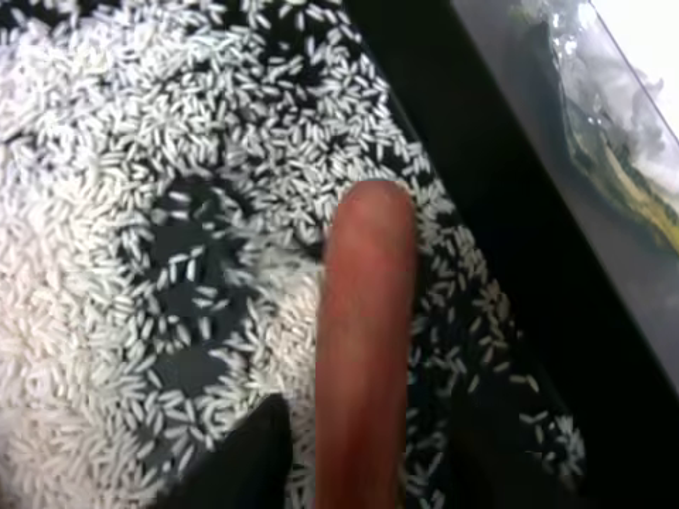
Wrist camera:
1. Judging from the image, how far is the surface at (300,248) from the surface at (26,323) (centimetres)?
8.2 centimetres
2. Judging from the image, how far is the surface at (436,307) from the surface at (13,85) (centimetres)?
15.6 centimetres
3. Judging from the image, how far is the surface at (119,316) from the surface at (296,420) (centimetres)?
6.2 centimetres
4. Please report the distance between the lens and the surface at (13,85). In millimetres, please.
151 millimetres
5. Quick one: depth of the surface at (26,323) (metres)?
0.134 metres
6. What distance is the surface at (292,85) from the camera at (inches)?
6.7 inches
